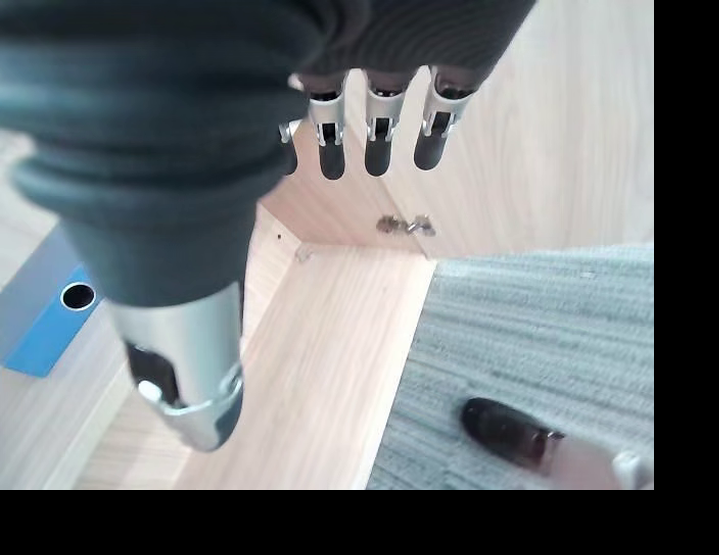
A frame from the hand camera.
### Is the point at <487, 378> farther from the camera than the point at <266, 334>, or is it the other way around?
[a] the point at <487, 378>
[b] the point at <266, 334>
[b] the point at <266, 334>

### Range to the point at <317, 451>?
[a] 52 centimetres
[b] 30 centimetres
[a] 52 centimetres

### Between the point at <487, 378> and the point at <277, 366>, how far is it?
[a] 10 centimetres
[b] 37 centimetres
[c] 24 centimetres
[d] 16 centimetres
[b] 37 centimetres

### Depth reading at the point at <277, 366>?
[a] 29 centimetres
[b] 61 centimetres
[b] 61 centimetres

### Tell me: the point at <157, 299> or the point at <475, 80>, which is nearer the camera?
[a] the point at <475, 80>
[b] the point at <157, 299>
[b] the point at <157, 299>

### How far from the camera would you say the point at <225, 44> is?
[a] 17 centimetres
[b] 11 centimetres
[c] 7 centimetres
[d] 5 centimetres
[d] 5 centimetres

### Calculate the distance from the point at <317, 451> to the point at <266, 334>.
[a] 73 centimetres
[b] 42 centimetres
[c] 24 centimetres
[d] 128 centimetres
[c] 24 centimetres

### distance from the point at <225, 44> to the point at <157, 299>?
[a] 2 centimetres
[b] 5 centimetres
[b] 5 centimetres

